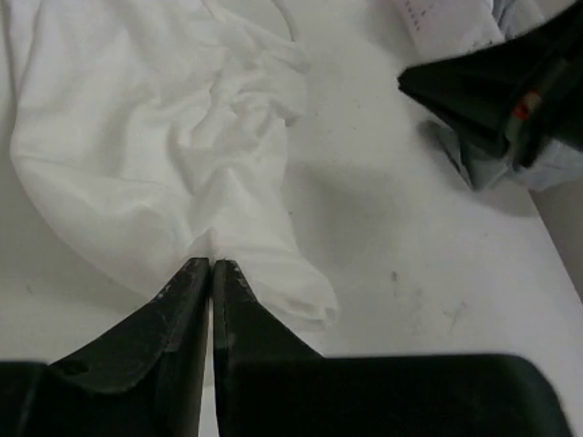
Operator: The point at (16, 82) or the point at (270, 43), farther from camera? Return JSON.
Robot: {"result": "point at (270, 43)"}
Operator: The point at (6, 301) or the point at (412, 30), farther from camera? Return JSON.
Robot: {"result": "point at (412, 30)"}
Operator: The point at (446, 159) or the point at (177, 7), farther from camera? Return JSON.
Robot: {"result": "point at (446, 159)"}
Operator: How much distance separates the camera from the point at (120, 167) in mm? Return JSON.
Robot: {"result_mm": 307}
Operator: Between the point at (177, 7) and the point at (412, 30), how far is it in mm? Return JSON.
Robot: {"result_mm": 391}
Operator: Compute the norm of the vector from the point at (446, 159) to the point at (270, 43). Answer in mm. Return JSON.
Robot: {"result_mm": 260}
